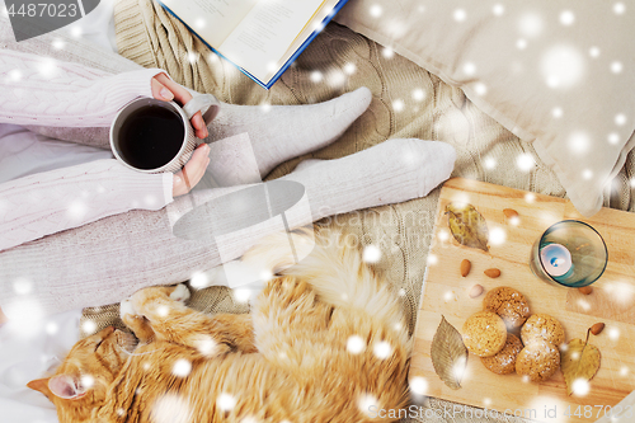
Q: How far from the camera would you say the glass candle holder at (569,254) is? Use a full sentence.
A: The glass candle holder at (569,254) sits 48 cm from the camera.
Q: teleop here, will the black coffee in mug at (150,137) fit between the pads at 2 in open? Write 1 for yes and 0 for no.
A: 0
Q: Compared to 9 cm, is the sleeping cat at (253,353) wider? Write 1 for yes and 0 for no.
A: 1
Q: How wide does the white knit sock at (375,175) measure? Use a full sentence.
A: From the image, the width of the white knit sock at (375,175) is estimated at 7 cm.
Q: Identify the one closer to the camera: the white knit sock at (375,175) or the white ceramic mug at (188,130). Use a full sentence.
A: Of the white knit sock at (375,175) and the white ceramic mug at (188,130), the one in front from the camera's view is the white ceramic mug.
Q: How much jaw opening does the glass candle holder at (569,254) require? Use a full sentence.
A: The width across the glass candle holder at (569,254) works out to 8 cm.
